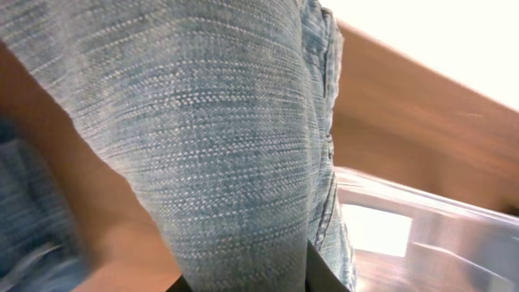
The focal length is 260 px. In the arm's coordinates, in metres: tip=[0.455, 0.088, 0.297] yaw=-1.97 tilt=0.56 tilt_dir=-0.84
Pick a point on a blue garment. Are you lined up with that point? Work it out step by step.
Blue garment: pixel (42, 259)
Where the gripper would land: (206, 177)
Error right in the image ≈ -0.184 m
Error up in the image ≈ -0.089 m
Image right, in the arm's axes = (cos(yaw), sin(yaw)) = (cos(-1.97), sin(-1.97)) = (-0.389, -0.921)
Image up, in the arm's axes = (-sin(yaw), cos(yaw)) = (0.921, -0.389)
Move = error right × image right + error up × image up = -0.184 × (-0.389, -0.921) + (-0.089) × (0.921, -0.389) = (-0.010, 0.204) m
Target = tip + move = (0.455, 0.088) + (-0.010, 0.204) = (0.445, 0.292) m
Length of the move = √((-0.010)² + 0.204²) = 0.204 m
Lined up (within 0.02 m)? 0.204 ≥ 0.02, so no
